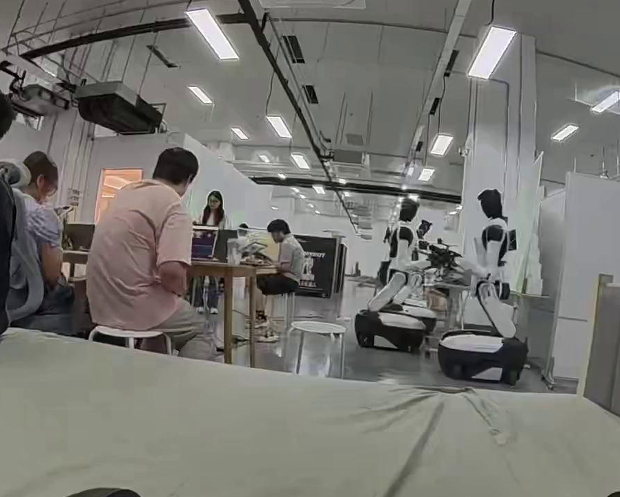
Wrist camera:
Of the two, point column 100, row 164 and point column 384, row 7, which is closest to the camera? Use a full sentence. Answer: Measured from the camera, the closer of point column 100, row 164 and point column 384, row 7 is point column 384, row 7.
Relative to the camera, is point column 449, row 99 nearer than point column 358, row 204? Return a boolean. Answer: true
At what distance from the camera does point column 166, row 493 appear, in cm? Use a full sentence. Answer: The distance from the camera to point column 166, row 493 is 42 cm.
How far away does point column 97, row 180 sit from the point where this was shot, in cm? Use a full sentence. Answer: The z-distance from the camera to point column 97, row 180 is 724 cm.
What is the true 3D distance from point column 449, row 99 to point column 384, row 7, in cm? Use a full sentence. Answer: The distance separating point column 449, row 99 and point column 384, row 7 is roughly 220 cm.
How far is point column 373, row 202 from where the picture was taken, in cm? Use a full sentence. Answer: Seen from the camera, point column 373, row 202 lies at a depth of 832 cm.
